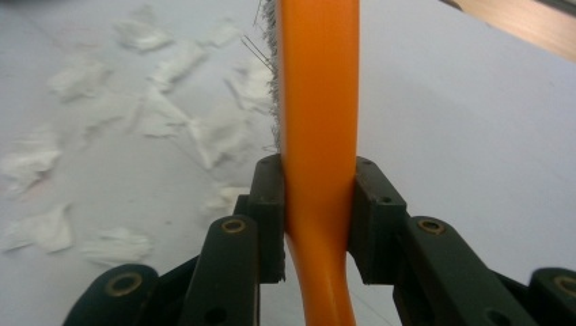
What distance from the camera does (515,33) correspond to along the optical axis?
296 millimetres

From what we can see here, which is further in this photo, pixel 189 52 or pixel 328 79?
pixel 189 52

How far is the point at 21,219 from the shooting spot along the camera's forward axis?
21.6 cm

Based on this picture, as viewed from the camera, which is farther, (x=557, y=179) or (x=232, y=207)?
(x=557, y=179)

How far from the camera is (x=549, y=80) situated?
0.27 metres

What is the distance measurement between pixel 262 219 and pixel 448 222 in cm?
19.0

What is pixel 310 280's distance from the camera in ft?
0.30

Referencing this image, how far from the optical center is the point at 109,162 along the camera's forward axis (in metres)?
0.24

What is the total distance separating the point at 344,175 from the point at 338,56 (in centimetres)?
3.4

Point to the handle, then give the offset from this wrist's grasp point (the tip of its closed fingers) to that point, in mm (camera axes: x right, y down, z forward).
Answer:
(319, 102), offset (0, -23, -30)

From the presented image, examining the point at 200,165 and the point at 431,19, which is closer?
the point at 200,165

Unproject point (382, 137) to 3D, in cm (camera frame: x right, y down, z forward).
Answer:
(7.9, -2.0, 24.4)

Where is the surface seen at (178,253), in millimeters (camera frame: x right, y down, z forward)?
(-76, 64, 207)

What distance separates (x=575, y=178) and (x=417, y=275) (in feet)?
0.85

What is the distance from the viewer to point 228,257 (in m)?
0.06

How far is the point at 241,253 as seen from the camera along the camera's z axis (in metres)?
0.06

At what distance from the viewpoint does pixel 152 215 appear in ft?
0.71

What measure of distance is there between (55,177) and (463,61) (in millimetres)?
369
